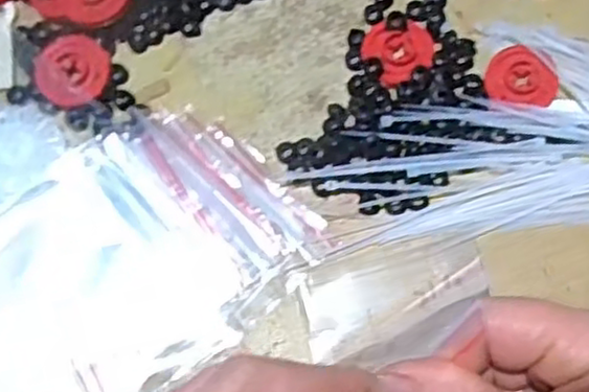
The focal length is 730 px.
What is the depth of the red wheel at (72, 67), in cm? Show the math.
Opposite edges: (32, 72), (112, 72)
True size ~ 3.6 cm
Apparent size = 112 - 32 = 80 px
Depth = focal length * true size / apparent size = 730 * 3.6 / 80 = 32.9 cm
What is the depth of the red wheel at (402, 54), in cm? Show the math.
Opposite edges: (360, 54), (435, 54)
True size ~ 3.4 cm
Apparent size = 435 - 360 = 75 px
Depth = focal length * true size / apparent size = 730 * 3.4 / 75 = 33.1 cm
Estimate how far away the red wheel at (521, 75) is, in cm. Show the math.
Opposite edges: (482, 79), (558, 79)
True size ~ 3.4 cm
Apparent size = 558 - 482 = 76 px
Depth = focal length * true size / apparent size = 730 * 3.4 / 76 = 32.7 cm
